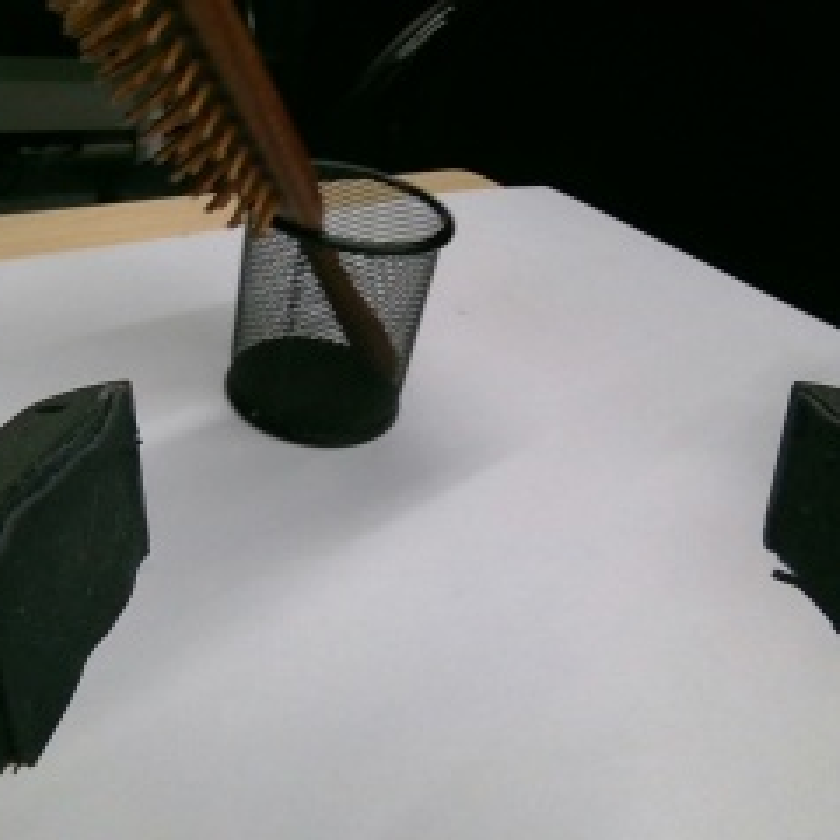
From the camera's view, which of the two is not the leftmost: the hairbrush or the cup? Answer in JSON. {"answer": "the cup"}
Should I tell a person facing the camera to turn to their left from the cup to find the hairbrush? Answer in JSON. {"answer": "no"}
